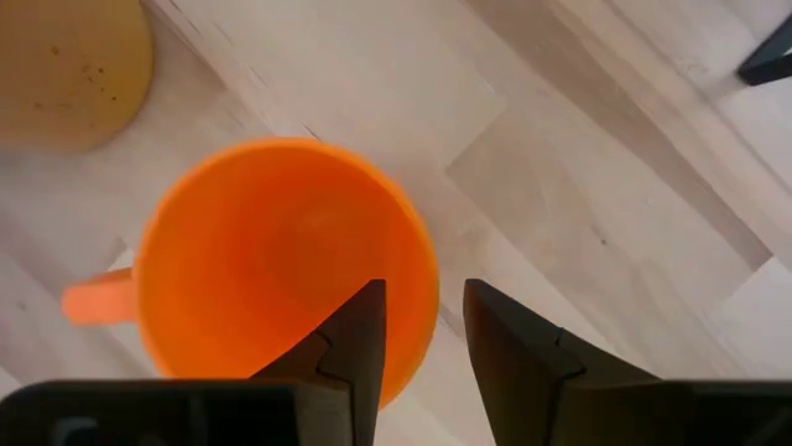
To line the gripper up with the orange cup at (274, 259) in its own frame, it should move 6 cm left and 2 cm down.
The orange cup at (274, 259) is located 10 cm from the end effector's fingertips.
